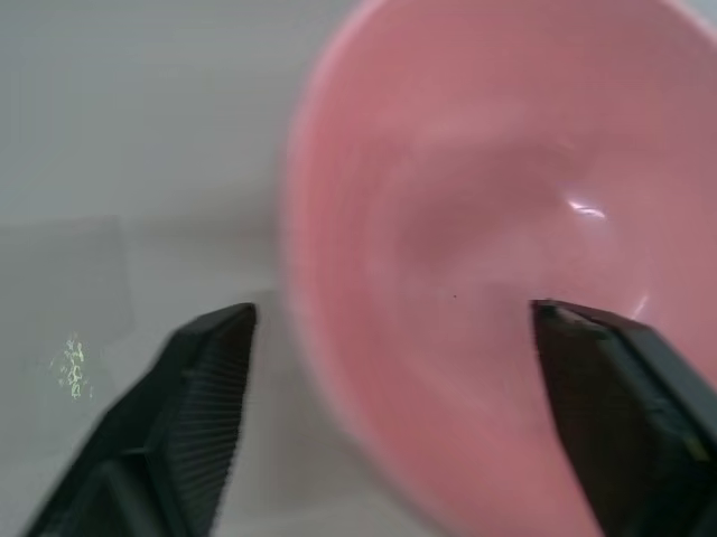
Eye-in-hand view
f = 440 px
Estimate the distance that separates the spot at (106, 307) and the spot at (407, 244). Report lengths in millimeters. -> 83 mm
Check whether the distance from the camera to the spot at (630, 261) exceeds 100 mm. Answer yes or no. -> yes
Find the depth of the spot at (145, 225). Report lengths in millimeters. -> 120 mm
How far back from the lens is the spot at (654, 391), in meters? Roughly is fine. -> 0.06 m
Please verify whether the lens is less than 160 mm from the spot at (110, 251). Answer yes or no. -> yes
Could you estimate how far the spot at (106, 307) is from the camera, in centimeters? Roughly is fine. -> 11 cm
